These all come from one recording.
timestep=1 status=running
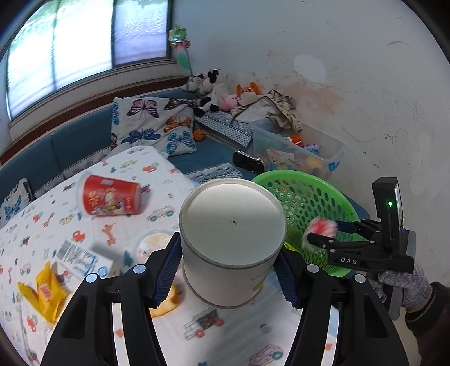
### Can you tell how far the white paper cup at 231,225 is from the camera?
approximately 8.2 cm

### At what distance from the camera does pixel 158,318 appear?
approximately 16.5 cm

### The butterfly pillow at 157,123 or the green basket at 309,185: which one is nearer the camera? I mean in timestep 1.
the green basket

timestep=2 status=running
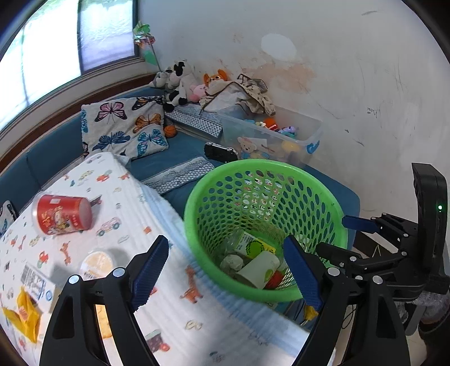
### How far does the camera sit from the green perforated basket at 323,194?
approximately 29.6 cm

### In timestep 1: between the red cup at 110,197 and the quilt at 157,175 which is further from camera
the quilt

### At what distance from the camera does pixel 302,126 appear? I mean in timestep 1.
approximately 86.3 cm

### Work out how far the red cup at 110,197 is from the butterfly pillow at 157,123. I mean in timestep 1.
approximately 91.1 cm

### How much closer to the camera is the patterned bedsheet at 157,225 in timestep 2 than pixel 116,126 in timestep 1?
64.5 cm

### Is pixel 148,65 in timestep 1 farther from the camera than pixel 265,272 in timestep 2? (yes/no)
yes

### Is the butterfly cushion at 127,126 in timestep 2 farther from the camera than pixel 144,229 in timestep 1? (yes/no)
yes

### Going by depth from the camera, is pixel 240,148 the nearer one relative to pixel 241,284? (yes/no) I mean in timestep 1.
no

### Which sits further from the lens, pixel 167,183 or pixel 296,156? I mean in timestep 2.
pixel 167,183

